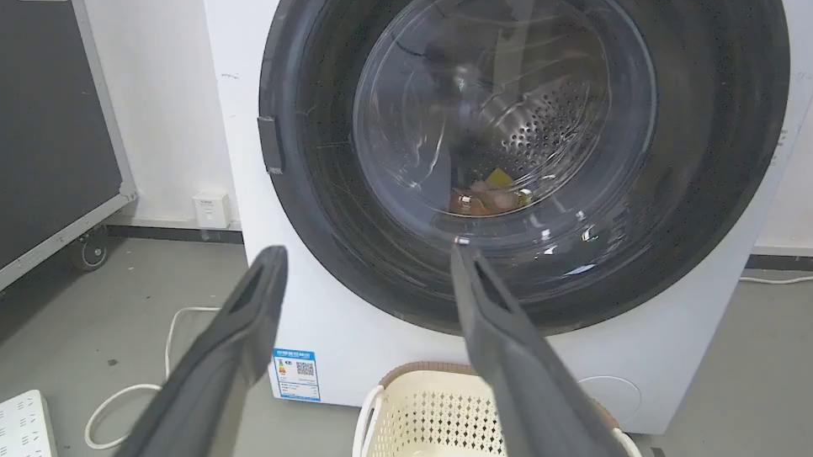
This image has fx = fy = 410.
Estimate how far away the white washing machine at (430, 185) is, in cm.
45.8
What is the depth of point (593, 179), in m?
0.461
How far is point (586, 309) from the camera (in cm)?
47.1
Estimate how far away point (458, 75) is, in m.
0.445
